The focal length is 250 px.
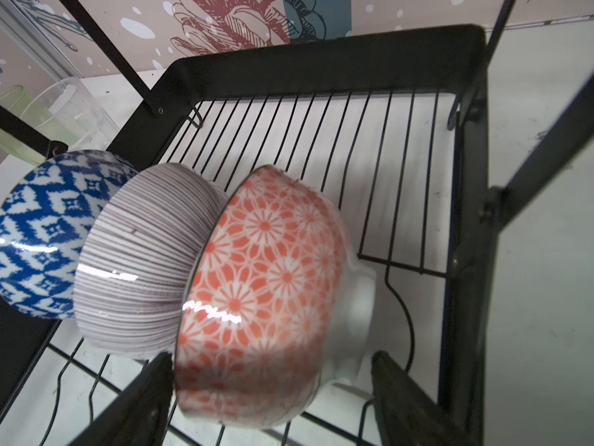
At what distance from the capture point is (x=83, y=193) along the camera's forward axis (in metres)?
0.135

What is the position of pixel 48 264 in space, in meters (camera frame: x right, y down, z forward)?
(-0.135, 0.021, 0.126)

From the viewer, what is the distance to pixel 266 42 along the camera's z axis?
1.237 feet

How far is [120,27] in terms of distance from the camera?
1.379 ft

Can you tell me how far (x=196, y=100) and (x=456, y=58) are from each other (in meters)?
0.262

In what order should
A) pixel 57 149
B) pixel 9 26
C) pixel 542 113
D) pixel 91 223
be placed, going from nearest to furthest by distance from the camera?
pixel 91 223 < pixel 57 149 < pixel 542 113 < pixel 9 26

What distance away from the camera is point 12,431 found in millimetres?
176

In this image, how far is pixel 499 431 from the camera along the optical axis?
142 mm

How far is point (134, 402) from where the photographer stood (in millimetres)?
66

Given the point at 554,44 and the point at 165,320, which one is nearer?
the point at 165,320

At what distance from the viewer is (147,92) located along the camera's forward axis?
237 mm

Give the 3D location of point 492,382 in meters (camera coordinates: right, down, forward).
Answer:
(0.105, 0.081, 0.150)

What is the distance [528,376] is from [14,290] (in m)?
0.286

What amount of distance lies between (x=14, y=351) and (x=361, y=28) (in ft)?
1.543

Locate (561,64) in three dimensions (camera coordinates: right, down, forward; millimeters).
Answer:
(221, -126, 235)

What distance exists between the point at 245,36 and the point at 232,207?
396 mm

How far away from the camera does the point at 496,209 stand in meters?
0.085

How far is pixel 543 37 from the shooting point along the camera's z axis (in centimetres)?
25.4

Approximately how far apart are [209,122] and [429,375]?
29.6 cm

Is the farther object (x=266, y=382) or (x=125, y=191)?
(x=125, y=191)

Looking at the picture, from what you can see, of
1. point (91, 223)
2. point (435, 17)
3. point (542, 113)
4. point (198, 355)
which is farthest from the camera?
point (435, 17)

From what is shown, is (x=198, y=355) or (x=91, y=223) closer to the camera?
(x=198, y=355)

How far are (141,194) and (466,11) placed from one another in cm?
37.5
